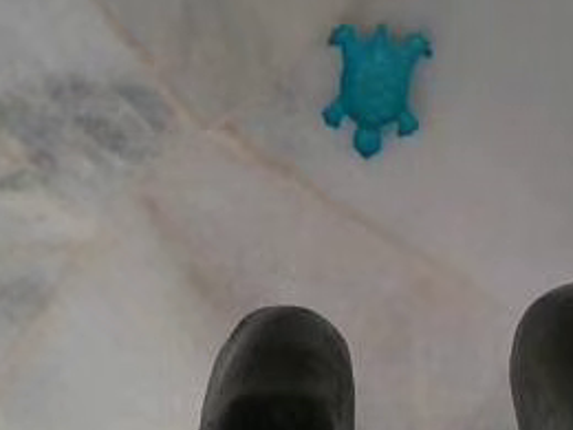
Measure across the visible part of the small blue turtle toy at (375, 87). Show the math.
Actual span ≈ 9.2 cm
Edges: (368, 158), (383, 24)
Span in the image = sqrt((383 - 368)^2 + (158 - 24)^2) = 135 px
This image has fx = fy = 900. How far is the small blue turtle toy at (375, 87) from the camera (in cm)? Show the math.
Depth = focal length * actual span / span in the image = 900 * 9.2 / 135 = 61.3 cm
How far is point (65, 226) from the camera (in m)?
0.64
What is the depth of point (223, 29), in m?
0.64
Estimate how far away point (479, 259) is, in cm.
62.9
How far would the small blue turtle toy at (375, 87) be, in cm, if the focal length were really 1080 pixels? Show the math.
Depth = focal length * actual span / span in the image = 1080 * 9.2 / 135 = 73.6 cm
